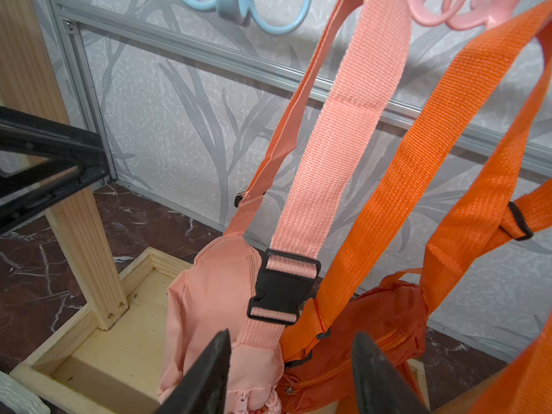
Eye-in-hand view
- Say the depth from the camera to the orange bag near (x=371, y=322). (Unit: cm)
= 34.7
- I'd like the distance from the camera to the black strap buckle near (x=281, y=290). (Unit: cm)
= 17.7
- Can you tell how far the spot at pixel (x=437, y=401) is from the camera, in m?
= 0.405
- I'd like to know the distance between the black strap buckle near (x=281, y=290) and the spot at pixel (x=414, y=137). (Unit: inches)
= 5.5
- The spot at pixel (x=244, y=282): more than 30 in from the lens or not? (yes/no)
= No.
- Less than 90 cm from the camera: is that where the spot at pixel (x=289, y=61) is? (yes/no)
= Yes.
